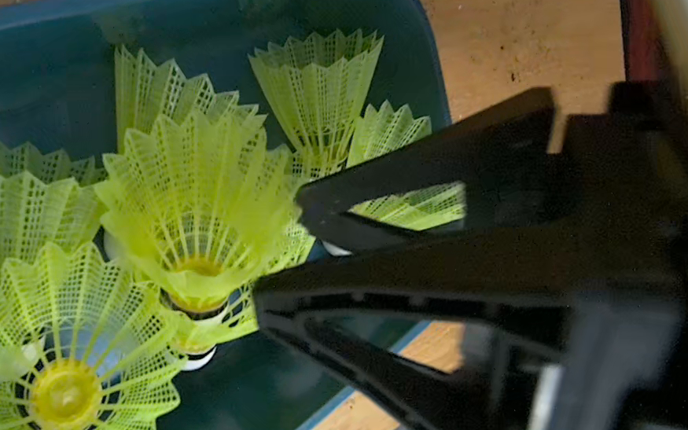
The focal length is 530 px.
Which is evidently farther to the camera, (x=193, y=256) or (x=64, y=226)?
(x=193, y=256)

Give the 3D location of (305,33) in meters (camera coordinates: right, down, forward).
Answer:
(-0.022, -0.086, 0.273)

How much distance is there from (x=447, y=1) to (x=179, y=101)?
273 mm

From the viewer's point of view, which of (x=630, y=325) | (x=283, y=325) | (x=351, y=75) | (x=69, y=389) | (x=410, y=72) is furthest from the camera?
(x=410, y=72)

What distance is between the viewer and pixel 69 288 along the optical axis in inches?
6.17

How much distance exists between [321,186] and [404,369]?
0.205 ft

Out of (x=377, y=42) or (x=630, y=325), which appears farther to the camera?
(x=377, y=42)

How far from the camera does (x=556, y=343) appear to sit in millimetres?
114

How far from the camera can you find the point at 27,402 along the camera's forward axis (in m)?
0.149

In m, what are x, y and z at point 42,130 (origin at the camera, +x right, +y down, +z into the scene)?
(-0.120, -0.032, 0.191)

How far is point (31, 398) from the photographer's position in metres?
0.151

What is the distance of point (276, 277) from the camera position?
13.7cm

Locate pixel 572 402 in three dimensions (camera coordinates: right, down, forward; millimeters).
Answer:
(42, 34, 113)

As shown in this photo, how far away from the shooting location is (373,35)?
0.856ft

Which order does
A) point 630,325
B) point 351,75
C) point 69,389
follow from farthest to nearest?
point 351,75 > point 69,389 > point 630,325

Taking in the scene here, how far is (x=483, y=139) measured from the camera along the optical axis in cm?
16.6

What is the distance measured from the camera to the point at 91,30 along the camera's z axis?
0.165m

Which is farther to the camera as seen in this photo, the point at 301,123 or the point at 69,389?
the point at 301,123

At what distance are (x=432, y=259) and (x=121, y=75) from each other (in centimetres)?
13.7

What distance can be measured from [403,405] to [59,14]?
0.444ft

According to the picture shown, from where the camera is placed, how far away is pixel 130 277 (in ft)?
0.554

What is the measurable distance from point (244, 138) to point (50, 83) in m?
0.081

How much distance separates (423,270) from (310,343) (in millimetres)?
35
